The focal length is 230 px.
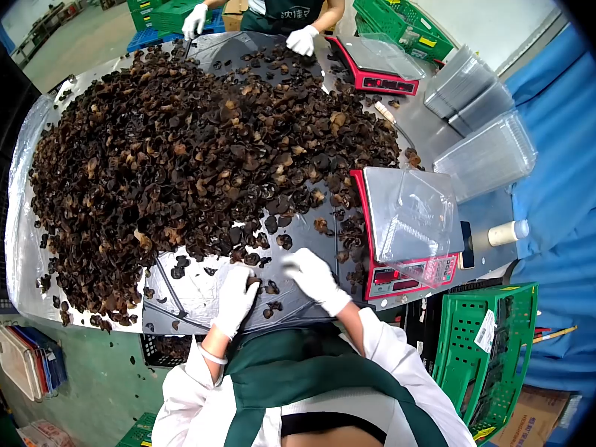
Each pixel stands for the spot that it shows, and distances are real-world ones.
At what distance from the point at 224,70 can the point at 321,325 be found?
853 mm

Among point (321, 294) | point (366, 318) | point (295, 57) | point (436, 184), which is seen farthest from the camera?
point (295, 57)

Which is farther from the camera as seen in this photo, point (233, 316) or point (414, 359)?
point (233, 316)

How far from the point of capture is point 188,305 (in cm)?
46.4

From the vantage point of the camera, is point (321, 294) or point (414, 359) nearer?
point (414, 359)

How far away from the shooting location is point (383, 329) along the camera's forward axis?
0.382 meters

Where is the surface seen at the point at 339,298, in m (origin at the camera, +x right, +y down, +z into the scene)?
(0.082, 0.146, 0.427)

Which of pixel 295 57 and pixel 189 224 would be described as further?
pixel 295 57

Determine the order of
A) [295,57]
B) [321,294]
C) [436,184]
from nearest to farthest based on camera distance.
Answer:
[321,294], [436,184], [295,57]

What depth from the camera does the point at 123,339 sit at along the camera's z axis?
1.055m

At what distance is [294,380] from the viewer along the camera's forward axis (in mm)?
220

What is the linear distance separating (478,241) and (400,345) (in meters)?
0.614

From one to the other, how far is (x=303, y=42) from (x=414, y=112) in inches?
22.20

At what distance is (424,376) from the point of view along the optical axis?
0.891 ft

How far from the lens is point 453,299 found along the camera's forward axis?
1.795ft

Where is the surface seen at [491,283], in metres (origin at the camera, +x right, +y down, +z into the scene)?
(0.800, 0.237, 0.668)

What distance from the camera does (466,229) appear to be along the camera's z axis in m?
0.657

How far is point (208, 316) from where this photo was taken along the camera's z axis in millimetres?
471

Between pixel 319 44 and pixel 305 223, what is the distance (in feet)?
2.800

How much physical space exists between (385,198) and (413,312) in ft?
1.844

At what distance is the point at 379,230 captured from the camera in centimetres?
47.5

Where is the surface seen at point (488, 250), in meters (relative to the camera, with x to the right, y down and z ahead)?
(0.772, 0.102, 0.683)

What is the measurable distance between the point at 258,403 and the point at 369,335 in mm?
249
